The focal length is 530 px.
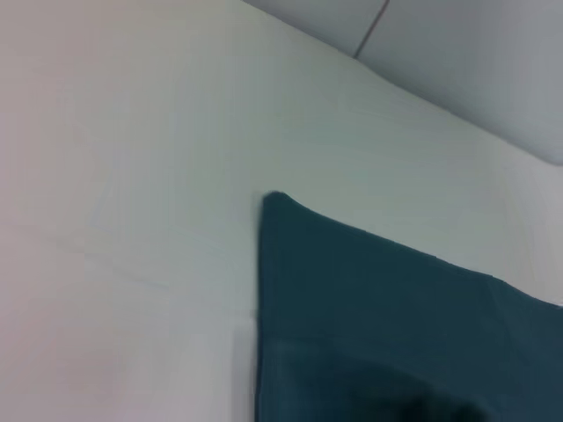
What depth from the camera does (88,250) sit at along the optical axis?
0.321 meters

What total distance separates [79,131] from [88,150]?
0.89 inches

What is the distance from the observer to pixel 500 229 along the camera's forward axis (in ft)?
1.943

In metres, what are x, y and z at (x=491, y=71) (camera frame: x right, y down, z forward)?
(0.315, -0.210, 0.792)

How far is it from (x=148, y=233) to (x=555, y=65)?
686 mm

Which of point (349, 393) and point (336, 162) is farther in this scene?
point (336, 162)

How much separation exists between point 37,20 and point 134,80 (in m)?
0.105

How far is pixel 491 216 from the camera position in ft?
1.991

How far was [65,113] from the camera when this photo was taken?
0.409 m

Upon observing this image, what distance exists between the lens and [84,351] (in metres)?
0.272

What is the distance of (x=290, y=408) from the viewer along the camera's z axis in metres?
0.294

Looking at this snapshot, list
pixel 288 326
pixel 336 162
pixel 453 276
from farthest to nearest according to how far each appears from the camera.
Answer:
pixel 336 162 → pixel 453 276 → pixel 288 326

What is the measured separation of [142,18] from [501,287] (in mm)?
461

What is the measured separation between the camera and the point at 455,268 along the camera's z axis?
0.479 metres

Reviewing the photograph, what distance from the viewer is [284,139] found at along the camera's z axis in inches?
20.79

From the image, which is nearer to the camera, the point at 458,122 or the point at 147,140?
the point at 147,140

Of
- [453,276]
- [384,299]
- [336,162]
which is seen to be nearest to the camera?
[384,299]

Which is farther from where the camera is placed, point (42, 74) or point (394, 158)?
point (394, 158)

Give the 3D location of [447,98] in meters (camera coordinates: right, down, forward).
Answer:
(0.261, -0.177, 0.819)

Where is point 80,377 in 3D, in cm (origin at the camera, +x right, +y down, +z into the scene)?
(-9.4, 7.9, 26.1)

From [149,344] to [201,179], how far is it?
163 mm

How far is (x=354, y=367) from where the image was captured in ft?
1.117

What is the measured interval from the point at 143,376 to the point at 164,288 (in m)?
0.061
